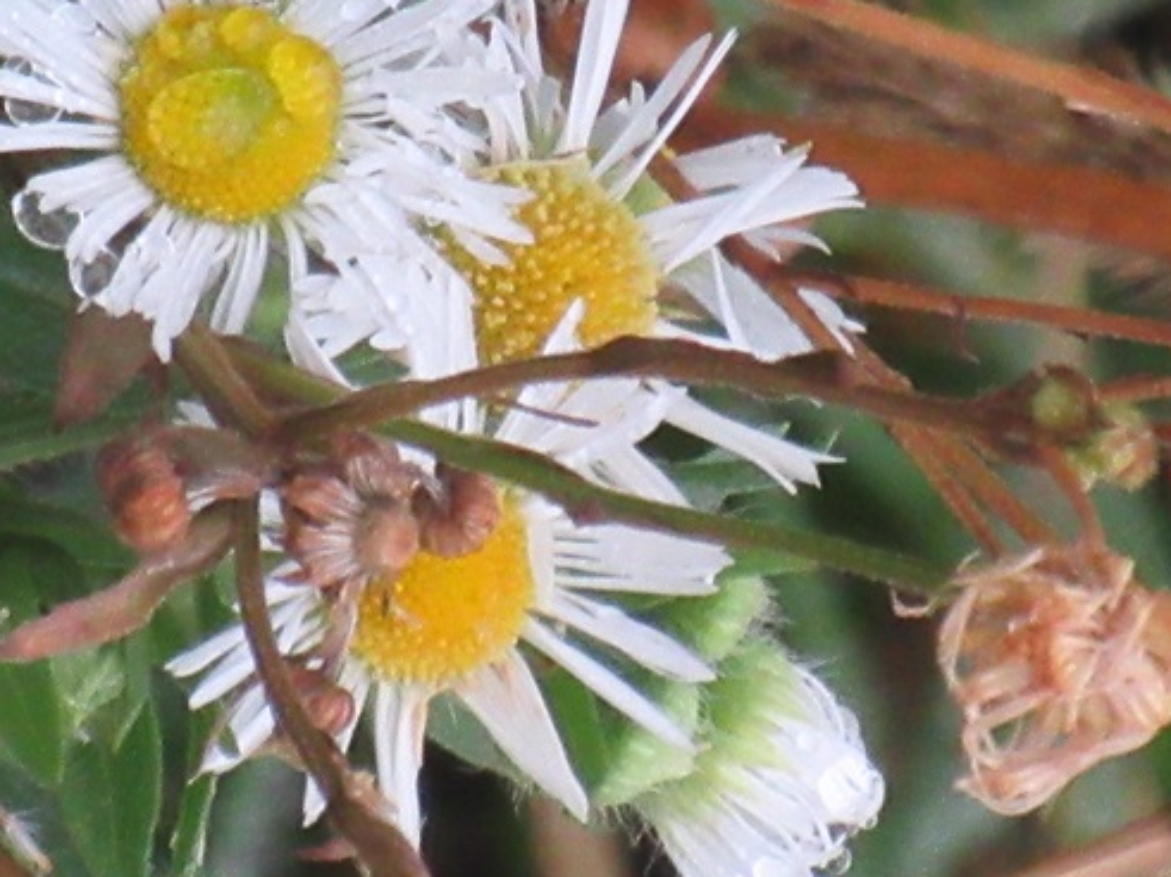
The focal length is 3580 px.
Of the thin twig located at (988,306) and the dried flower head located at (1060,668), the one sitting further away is the thin twig.
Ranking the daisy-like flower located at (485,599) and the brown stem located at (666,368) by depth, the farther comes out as the daisy-like flower.
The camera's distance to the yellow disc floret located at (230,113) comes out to 11.9 cm.
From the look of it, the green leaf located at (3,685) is 12.3 cm from the camera.
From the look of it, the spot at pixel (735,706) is 13.2 cm from the camera.
